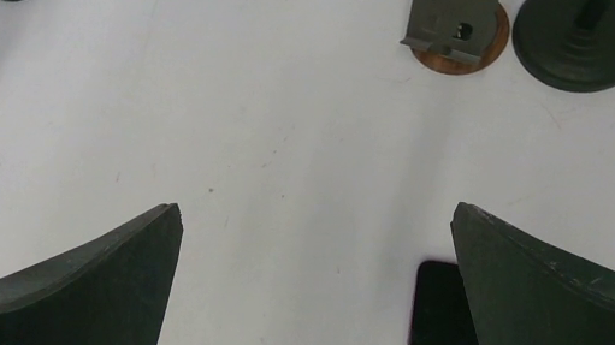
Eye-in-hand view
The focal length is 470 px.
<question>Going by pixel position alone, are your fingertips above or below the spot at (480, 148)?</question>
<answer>below</answer>
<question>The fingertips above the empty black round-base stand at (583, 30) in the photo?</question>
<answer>no</answer>
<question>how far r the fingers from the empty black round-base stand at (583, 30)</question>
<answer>36.8 cm</answer>
